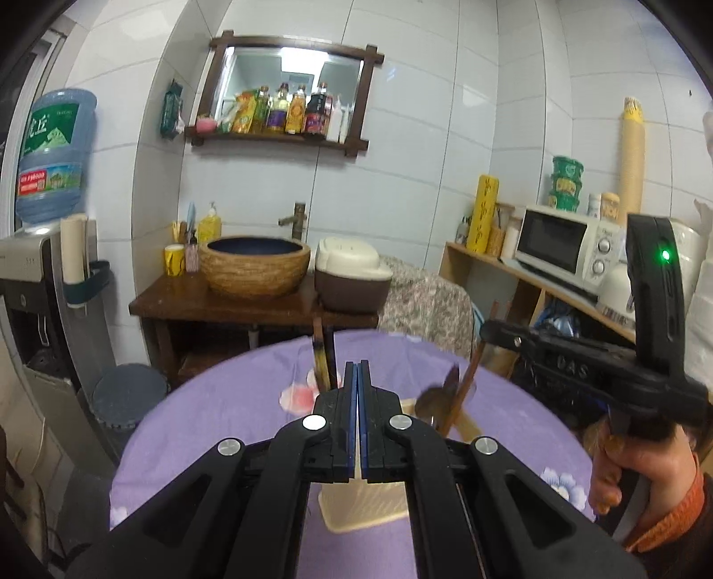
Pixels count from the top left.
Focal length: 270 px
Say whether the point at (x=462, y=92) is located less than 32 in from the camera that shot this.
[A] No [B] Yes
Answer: [A]
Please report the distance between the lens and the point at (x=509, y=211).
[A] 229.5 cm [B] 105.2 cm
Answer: [B]
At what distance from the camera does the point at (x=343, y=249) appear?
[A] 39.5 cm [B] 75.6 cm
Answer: [B]
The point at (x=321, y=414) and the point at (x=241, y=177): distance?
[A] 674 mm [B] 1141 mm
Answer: [B]
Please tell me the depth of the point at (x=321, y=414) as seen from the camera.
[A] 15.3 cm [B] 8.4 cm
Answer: [B]
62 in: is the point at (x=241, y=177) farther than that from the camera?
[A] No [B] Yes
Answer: [A]
